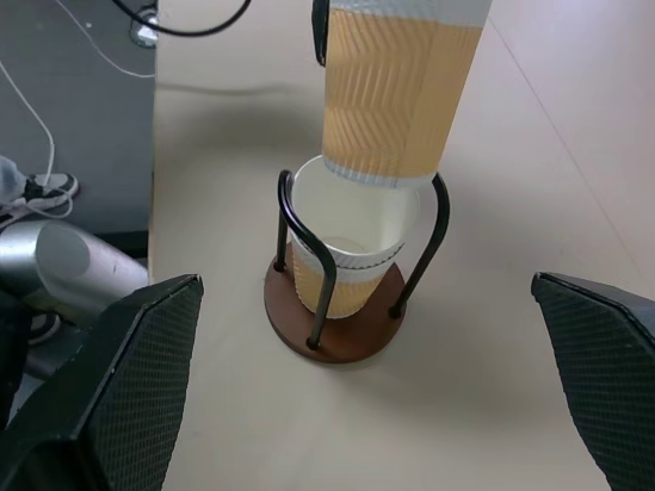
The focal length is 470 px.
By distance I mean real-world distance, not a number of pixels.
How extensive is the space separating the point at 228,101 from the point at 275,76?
0.06 metres

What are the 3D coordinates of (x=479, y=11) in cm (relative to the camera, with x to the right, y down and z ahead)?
(5.4, -8.4, 16.7)

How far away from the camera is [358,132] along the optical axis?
19.5 cm

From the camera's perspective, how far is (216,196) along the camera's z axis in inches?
14.89

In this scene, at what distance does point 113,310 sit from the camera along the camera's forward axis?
78 mm

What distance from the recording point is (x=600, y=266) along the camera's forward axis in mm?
396

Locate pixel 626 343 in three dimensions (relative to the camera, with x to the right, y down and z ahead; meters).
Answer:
(0.047, 0.015, 0.074)

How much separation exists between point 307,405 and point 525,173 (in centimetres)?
29.4

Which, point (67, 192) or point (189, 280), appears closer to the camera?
point (189, 280)

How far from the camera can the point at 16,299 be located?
40.7 centimetres

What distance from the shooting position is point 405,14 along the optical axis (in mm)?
161

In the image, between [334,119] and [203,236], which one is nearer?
[334,119]

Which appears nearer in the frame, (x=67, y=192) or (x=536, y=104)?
(x=536, y=104)

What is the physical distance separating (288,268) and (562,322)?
263 mm

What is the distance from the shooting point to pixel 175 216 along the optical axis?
14.30 inches

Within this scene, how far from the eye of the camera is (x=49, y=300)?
43.6 cm

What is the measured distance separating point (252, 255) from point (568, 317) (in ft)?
0.93

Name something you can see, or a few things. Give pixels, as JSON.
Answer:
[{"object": "wire cup holder", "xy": [354, 341]}]
